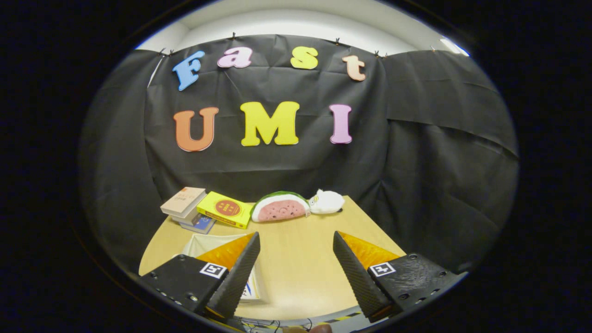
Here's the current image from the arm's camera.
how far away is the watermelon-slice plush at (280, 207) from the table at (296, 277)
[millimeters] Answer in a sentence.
Measured in 3D, the distance from the table at (296, 277) to the watermelon-slice plush at (280, 207) is 387 mm.

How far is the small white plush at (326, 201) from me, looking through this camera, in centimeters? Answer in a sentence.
From the viewpoint of this photo, the small white plush at (326, 201) is 73.5 cm away.

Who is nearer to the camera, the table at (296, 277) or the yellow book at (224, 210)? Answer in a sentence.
When the table at (296, 277) and the yellow book at (224, 210) are compared by distance to the camera, the closer is the table.

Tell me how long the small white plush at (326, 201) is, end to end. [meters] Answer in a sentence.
The overall length of the small white plush at (326, 201) works out to 0.192 m.

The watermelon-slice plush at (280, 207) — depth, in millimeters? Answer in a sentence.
Along the camera's viewing axis, the watermelon-slice plush at (280, 207) is 683 mm out.

